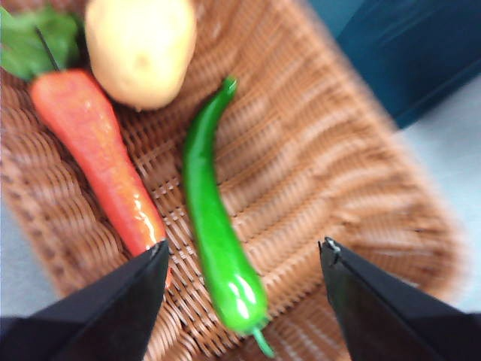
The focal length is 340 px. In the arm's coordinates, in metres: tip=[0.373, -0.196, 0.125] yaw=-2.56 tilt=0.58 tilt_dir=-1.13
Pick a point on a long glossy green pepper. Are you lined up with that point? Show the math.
Long glossy green pepper: at (218, 225)
Spot straight below the gripper: (235, 251)
Gap right in the image ≈ -0.010 m
Gap up in the image ≈ 0.015 m
Image right, in the arm's axes = (cos(yaw), sin(yaw)) = (cos(-2.56), sin(-2.56)) = (-0.836, -0.549)
Image up, in the arm's axes = (-sin(yaw), cos(yaw)) = (0.549, -0.836)
Move = gap right × image right + gap up × image up = -0.010 × (-0.836, -0.549) + 0.015 × (0.549, -0.836) = (0.017, -0.007) m
Goal = tip + move = (0.373, -0.196) + (0.017, -0.007) = (0.390, -0.203) m
Length of the move = √(0.017² + (-0.007)²) = 0.018 m
Lined up (within 0.02 m)? 0.018 < 0.02, so yes
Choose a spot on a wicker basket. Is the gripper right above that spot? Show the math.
Wicker basket: at (337, 189)
Spot straight below the gripper: (235, 251)
Gap right in the image ≈ 0.075 m
Gap up in the image ≈ 0.044 m
Image right, in the arm's axes = (cos(yaw), sin(yaw)) = (cos(-2.56), sin(-2.56)) = (-0.836, -0.549)
Image up, in the arm's axes = (-sin(yaw), cos(yaw)) = (0.549, -0.836)
Move = gap right × image right + gap up × image up = 0.075 × (-0.836, -0.549) + 0.044 × (0.549, -0.836) = (-0.039, -0.078) m
Goal = tip + move = (0.373, -0.196) + (-0.039, -0.078) = (0.334, -0.274) m
Length of the move = √((-0.039)² + (-0.078)²) = 0.087 m
Lined up (within 0.02 m)? 0.087 ≥ 0.02, so no
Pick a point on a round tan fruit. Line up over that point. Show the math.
Round tan fruit: at (143, 49)
Spot straight below the gripper: (235, 251)
Gap right in the image ≈ -0.053 m
Gap up in the image ≈ 0.110 m
Image right, in the arm's axes = (cos(yaw), sin(yaw)) = (cos(-2.56), sin(-2.56)) = (-0.836, -0.549)
Image up, in the arm's axes = (-sin(yaw), cos(yaw)) = (0.549, -0.836)
Move = gap right × image right + gap up × image up = -0.053 × (-0.836, -0.549) + 0.110 × (0.549, -0.836) = (0.105, -0.063) m
Goal = tip + move = (0.373, -0.196) + (0.105, -0.063) = (0.478, -0.259) m
Length of the move = √(0.105² + (-0.063)²) = 0.122 m
Lined up before moving (within 0.02 m)? 0.122 ≥ 0.02, so no
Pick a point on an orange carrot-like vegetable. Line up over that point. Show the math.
Orange carrot-like vegetable: at (97, 150)
Spot straight below the gripper: (235, 251)
Gap right in the image ≈ -0.080 m
Gap up in the image ≈ 0.057 m
Image right, in the arm's axes = (cos(yaw), sin(yaw)) = (cos(-2.56), sin(-2.56)) = (-0.836, -0.549)
Image up, in the arm's axes = (-sin(yaw), cos(yaw)) = (0.549, -0.836)
Move = gap right × image right + gap up × image up = -0.080 × (-0.836, -0.549) + 0.057 × (0.549, -0.836) = (0.098, -0.004) m
Goal = tip + move = (0.373, -0.196) + (0.098, -0.004) = (0.471, -0.200) m
Length of the move = √(0.098² + (-0.004)²) = 0.098 m
Lined up before moving (within 0.02 m)? 0.098 ≥ 0.02, so no
